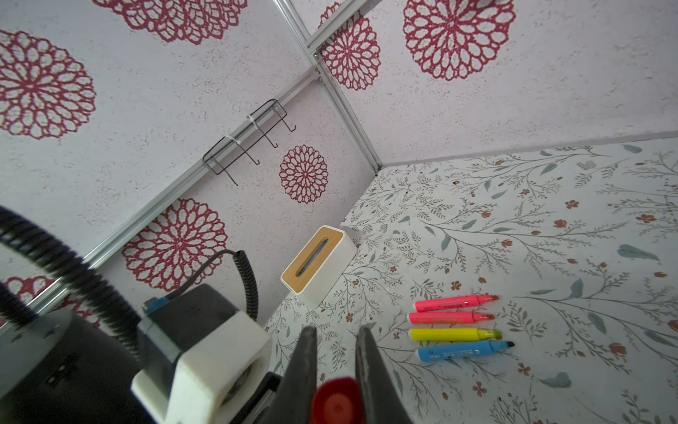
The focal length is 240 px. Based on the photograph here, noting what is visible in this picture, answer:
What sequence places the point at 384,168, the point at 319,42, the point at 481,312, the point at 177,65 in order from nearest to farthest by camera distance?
the point at 481,312 < the point at 177,65 < the point at 319,42 < the point at 384,168

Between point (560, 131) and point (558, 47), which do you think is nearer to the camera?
point (558, 47)

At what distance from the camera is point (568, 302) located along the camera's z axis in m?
0.291

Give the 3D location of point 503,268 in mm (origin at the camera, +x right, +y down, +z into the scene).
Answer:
(256, 90, 364)

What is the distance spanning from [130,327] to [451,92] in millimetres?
652

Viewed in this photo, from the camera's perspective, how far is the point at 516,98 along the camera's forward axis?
0.484 metres

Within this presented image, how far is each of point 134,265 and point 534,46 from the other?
0.887 metres

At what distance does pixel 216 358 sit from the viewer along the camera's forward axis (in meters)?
0.088

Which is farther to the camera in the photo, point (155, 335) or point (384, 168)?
point (384, 168)

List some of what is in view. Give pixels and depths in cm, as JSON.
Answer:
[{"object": "short red plastic cap", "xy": [335, 402], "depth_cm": 6.0}]

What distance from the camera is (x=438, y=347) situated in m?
0.331

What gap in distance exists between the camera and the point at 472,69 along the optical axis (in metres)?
0.499

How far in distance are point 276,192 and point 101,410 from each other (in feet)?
1.907

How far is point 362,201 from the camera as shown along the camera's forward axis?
74.9 cm

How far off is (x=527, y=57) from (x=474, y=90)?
0.338 ft

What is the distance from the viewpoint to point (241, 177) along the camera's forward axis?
63.7cm

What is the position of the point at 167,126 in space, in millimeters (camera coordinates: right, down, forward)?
(-386, -170, 540)

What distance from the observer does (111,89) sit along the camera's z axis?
482 millimetres
